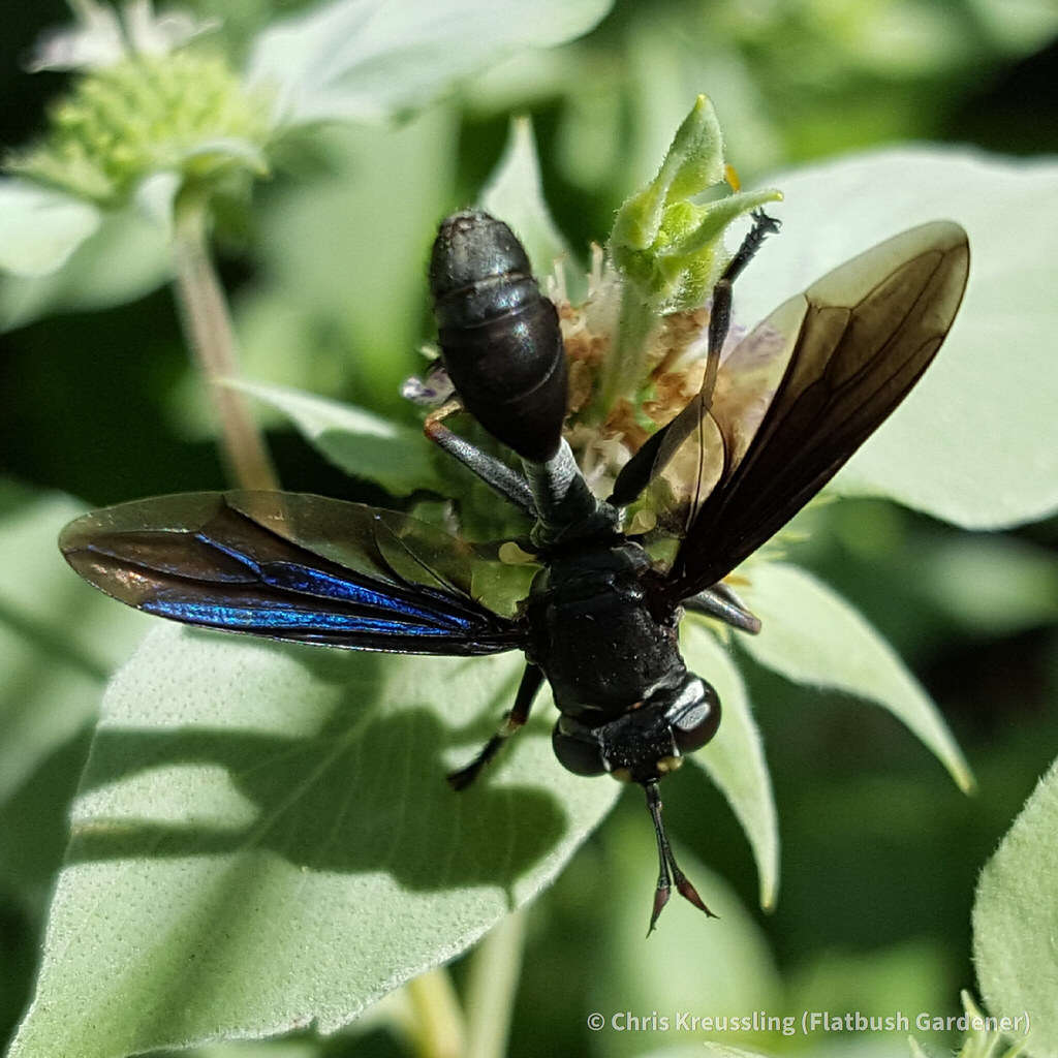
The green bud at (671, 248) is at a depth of six centimetres.
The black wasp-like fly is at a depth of six centimetres.
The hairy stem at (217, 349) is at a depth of eight centimetres.
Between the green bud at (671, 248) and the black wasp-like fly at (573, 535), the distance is one centimetre.
